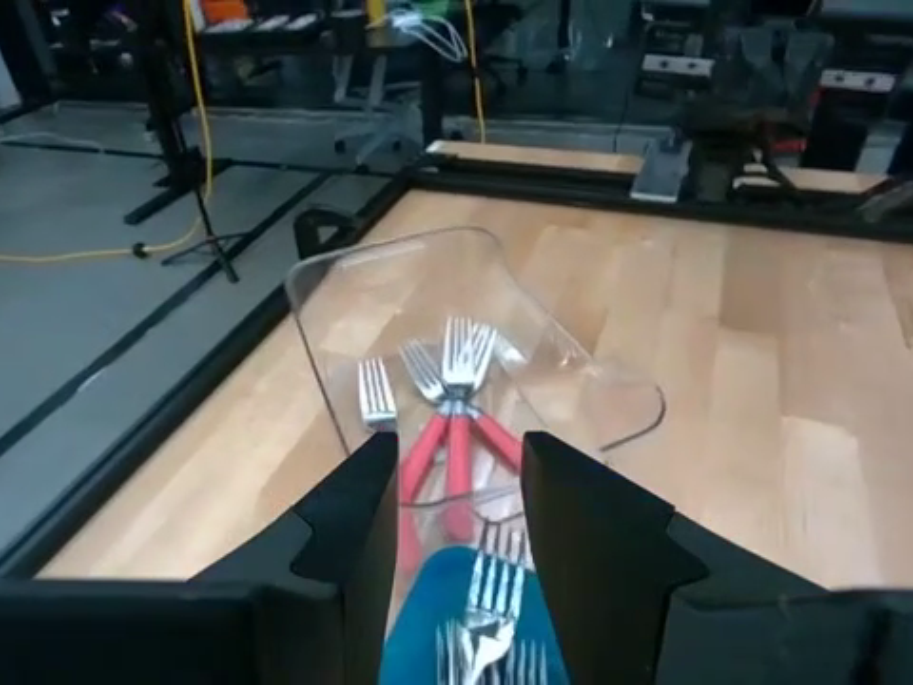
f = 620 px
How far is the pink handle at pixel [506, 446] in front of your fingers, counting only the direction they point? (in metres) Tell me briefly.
Estimated 0.287 m.
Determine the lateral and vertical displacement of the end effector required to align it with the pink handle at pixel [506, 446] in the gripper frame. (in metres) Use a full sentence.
Move the gripper 0.063 m to the right and 0.157 m down.
